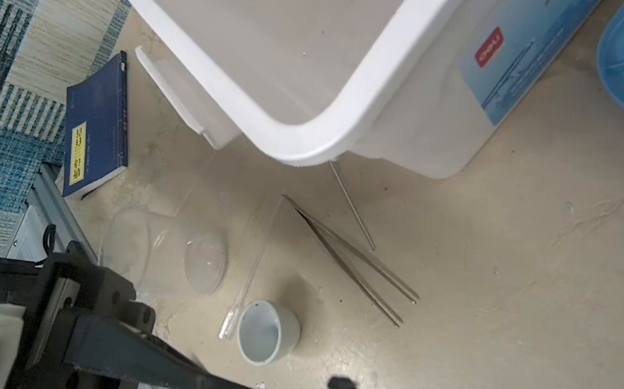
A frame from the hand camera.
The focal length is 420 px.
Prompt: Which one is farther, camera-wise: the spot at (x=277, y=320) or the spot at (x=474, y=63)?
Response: My answer is the spot at (x=277, y=320).

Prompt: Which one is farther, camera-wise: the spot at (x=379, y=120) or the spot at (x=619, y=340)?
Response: My answer is the spot at (x=619, y=340).

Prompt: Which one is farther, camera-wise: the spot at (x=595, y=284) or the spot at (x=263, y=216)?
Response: My answer is the spot at (x=263, y=216).

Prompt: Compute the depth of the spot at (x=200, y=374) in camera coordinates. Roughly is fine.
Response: The depth is 0.17 meters.

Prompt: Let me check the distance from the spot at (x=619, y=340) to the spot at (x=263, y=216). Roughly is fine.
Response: Just about 0.26 meters.

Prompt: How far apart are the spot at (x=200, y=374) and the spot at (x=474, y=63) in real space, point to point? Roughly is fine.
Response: About 0.18 meters apart.

